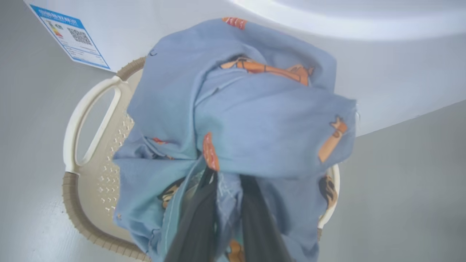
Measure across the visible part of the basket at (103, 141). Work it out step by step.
Physical size ≈ 15.7 cm
Edges: (102, 80), (107, 248)
Apparent size = √((107 − 102)² + (248 − 80)²) = 168 px
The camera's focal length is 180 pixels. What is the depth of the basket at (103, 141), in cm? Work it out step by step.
Distance = focal length × physical size ÷ apparent size = 180 × 15.7 ÷ 168 = 16.8 cm
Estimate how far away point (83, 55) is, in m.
0.264
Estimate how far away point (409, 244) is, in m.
0.353
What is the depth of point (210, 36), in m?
0.097
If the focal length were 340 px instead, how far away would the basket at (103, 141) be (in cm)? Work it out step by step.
Distance = focal length × physical size ÷ apparent size = 340 × 15.7 ÷ 168 = 31.8 cm
